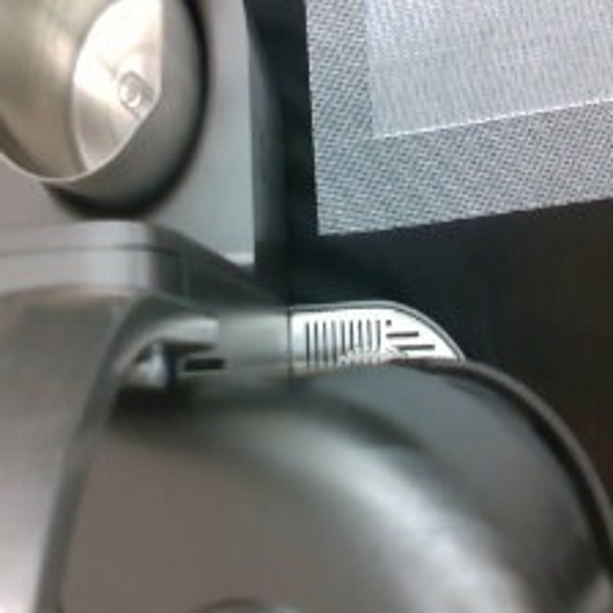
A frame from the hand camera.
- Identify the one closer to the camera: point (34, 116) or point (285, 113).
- Point (34, 116).
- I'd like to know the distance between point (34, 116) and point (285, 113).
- ~166 mm
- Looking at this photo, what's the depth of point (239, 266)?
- Its depth is about 321 mm.
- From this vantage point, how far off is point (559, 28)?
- Around 445 mm.
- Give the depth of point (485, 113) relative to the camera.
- Looks like 448 mm.
